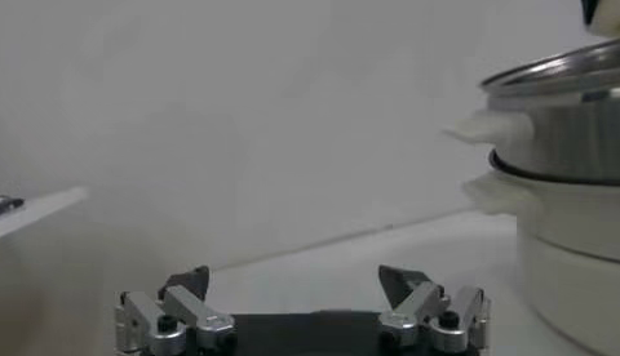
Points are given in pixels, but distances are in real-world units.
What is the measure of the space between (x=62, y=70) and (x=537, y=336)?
75.8 centimetres

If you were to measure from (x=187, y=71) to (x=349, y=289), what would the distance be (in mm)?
426

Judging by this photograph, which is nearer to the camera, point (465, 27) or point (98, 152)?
point (465, 27)

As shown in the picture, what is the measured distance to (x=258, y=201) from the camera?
731 millimetres

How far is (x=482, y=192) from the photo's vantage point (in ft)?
1.241

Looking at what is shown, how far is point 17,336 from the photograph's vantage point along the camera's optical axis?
2.605ft

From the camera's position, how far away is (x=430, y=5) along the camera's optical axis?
66.3 centimetres

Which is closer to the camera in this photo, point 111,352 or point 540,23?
point 540,23

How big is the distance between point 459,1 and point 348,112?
231mm

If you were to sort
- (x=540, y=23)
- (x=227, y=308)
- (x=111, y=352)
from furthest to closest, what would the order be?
1. (x=111, y=352)
2. (x=540, y=23)
3. (x=227, y=308)

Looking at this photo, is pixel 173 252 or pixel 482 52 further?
pixel 173 252

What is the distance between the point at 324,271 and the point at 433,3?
1.427 feet

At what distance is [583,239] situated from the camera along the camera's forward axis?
317mm

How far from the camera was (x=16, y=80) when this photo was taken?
69.1 cm

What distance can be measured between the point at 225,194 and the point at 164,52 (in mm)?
257

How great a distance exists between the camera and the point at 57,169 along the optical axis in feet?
2.371

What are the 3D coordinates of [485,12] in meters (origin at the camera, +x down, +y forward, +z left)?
(-0.249, 0.664, -0.261)

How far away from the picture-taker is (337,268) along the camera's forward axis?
2.061ft

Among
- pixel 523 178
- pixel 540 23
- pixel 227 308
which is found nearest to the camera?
pixel 523 178

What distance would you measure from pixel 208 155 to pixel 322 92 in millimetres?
217

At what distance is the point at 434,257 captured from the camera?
0.584 metres

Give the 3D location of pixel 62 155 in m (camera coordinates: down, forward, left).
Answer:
(-0.040, 0.718, 0.441)

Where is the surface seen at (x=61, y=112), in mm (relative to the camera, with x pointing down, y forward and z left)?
(-114, 702, 434)
